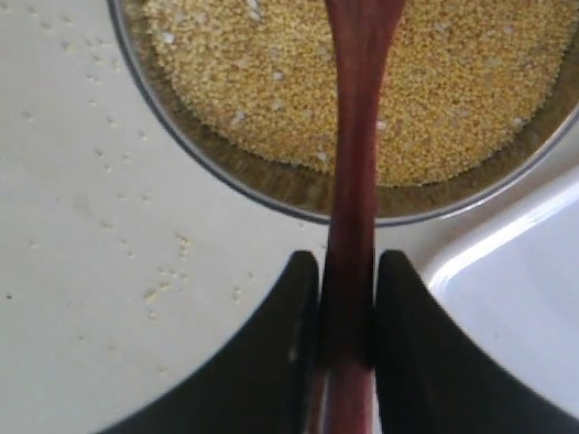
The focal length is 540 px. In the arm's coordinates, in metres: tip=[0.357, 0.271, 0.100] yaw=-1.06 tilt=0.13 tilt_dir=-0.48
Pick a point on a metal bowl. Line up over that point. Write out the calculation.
Metal bowl: at (299, 192)
Spot straight below the gripper: (347, 290)
Error right in the picture ~ -0.009 m
Error up in the picture ~ 0.005 m
Picture right, in the arm's axes = (cos(yaw), sin(yaw)) = (cos(-1.06), sin(-1.06)) = (0.489, -0.872)
Picture up, in the arm's axes = (-sin(yaw), cos(yaw)) = (0.872, 0.489)
Move = error right * picture right + error up * picture up = -0.009 * (0.489, -0.872) + 0.005 * (0.872, 0.489) = (0.000, 0.010) m
Goal = tip + move = (0.357, 0.271) + (0.000, 0.010) = (0.357, 0.281) m
Distance to move = sqrt(0.000**2 + 0.010**2) = 0.010 m
Lined up before the move (within 0.02 m)? 0.010 < 0.02, so yes
